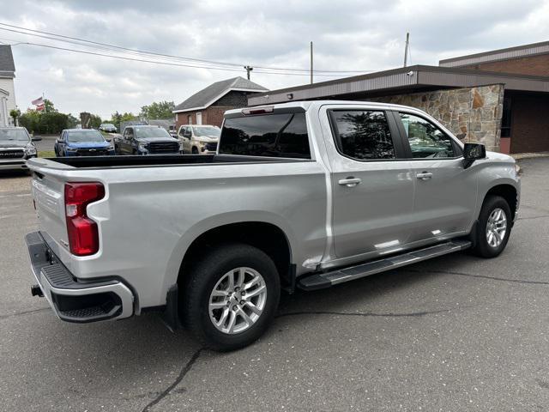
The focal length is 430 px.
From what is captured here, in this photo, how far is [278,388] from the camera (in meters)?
2.82

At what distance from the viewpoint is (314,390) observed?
280 cm

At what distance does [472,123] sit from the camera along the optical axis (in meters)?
15.5

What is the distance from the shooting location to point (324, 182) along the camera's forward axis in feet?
11.8

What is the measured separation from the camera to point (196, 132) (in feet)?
70.2

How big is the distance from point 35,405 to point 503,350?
3277 millimetres

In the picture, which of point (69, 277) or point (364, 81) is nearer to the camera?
point (69, 277)

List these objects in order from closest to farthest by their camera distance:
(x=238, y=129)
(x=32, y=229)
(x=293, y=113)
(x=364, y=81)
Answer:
(x=293, y=113) < (x=238, y=129) < (x=32, y=229) < (x=364, y=81)

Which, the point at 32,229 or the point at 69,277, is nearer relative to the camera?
the point at 69,277

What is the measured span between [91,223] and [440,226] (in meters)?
3.60

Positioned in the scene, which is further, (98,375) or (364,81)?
(364,81)

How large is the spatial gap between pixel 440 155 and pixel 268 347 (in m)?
2.84

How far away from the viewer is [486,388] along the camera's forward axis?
278cm

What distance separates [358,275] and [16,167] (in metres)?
14.0

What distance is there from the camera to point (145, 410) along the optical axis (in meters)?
2.62

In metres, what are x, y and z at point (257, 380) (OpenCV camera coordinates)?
(-0.11, 1.19, 2.92)

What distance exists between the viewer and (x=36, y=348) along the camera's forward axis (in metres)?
3.35

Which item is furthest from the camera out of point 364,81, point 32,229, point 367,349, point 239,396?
point 364,81

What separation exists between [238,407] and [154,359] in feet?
2.92

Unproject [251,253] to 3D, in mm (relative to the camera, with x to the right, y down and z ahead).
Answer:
(-172, 360, 3232)

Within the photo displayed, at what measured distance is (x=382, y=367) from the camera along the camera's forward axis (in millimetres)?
3043

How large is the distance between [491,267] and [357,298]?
1962 millimetres

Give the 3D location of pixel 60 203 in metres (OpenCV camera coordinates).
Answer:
(-1.38, -0.01, 2.74)
